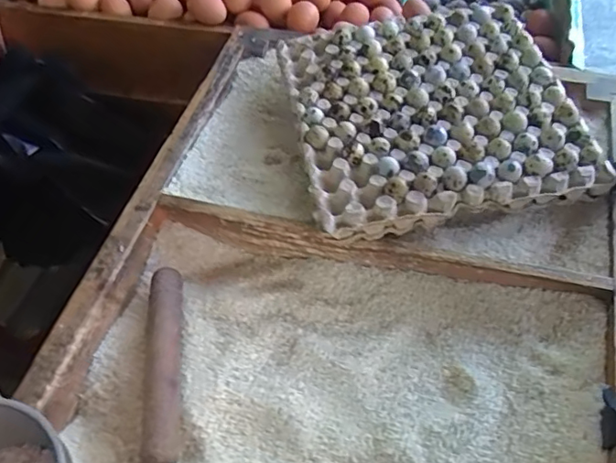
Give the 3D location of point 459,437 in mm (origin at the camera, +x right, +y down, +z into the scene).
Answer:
(138, 187, 483)

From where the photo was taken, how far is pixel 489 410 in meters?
0.49

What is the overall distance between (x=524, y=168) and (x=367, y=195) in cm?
16.3

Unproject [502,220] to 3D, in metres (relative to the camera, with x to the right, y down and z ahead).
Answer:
(0.209, -0.011, 0.576)

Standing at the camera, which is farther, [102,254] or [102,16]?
[102,16]

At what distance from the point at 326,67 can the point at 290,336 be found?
1.062 feet

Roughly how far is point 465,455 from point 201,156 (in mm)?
431

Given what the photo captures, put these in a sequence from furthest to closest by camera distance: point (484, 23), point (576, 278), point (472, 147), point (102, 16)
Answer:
point (102, 16) > point (484, 23) > point (472, 147) > point (576, 278)

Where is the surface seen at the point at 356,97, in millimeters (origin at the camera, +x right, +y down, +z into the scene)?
(55, -151, 617)

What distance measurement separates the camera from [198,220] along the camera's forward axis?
2.013 feet

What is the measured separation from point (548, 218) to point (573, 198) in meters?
0.04

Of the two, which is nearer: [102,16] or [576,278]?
[576,278]

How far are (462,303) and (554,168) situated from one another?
16.7 centimetres

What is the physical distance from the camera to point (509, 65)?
62.8 centimetres

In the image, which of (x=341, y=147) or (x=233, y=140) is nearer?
(x=341, y=147)

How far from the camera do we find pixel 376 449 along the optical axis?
1.612ft

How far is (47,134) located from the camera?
877 millimetres

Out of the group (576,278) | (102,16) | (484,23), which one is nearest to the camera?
(576,278)

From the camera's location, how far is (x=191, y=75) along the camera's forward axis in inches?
34.68

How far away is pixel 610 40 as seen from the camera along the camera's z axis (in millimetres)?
1965

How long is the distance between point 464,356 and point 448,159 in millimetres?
199

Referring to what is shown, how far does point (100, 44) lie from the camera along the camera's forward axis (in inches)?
35.71

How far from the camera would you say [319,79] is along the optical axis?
2.128ft
